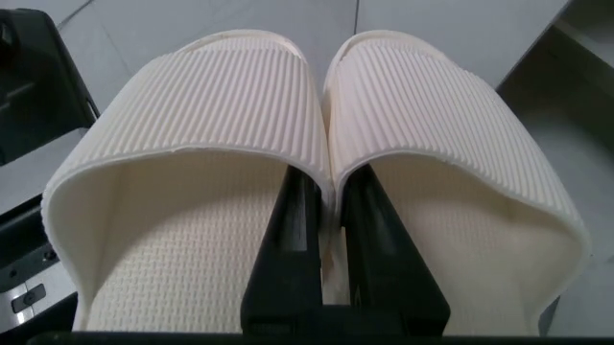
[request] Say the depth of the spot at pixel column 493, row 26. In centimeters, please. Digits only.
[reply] 35
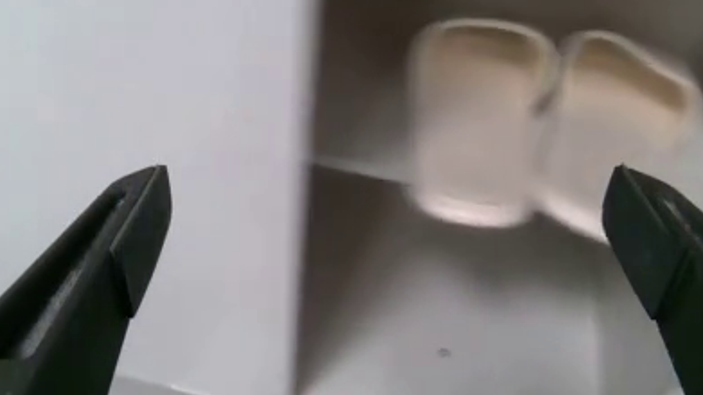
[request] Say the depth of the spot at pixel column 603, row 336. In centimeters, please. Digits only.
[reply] 53
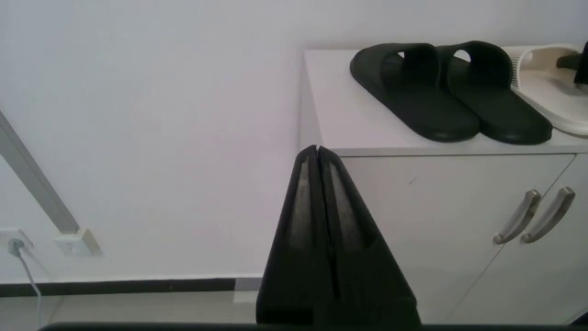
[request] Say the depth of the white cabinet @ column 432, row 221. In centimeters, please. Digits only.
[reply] 37
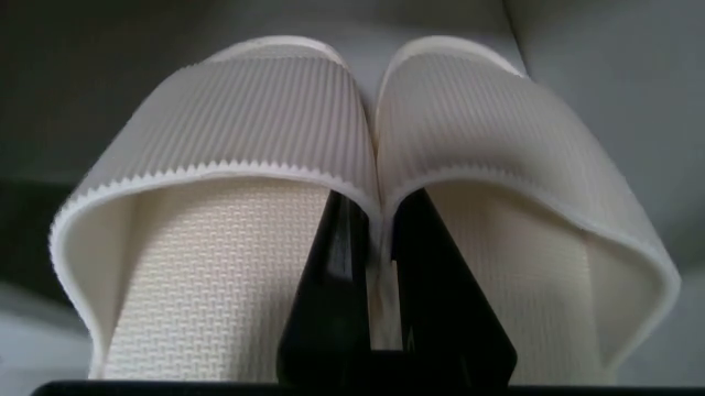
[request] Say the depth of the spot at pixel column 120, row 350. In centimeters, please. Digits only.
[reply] 11
